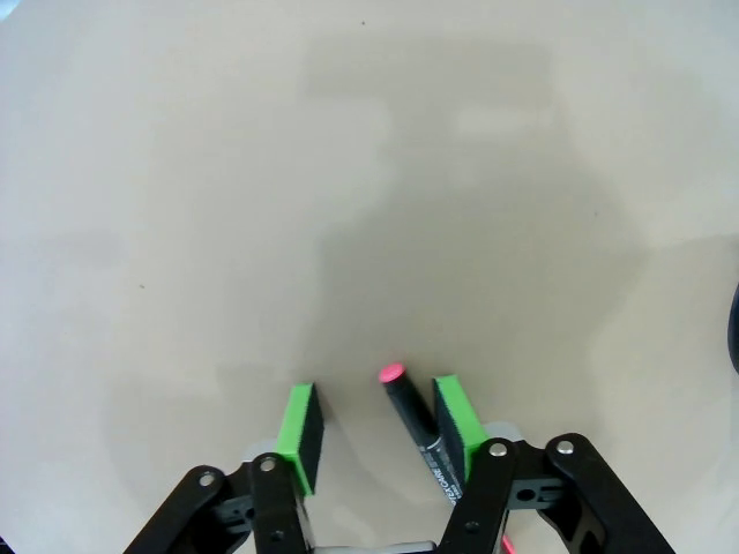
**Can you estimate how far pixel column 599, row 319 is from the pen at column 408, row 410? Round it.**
8 cm

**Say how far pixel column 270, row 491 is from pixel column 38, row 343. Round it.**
17 cm

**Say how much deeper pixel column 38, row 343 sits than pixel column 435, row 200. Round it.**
4 cm

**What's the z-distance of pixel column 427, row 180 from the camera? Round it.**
13 cm

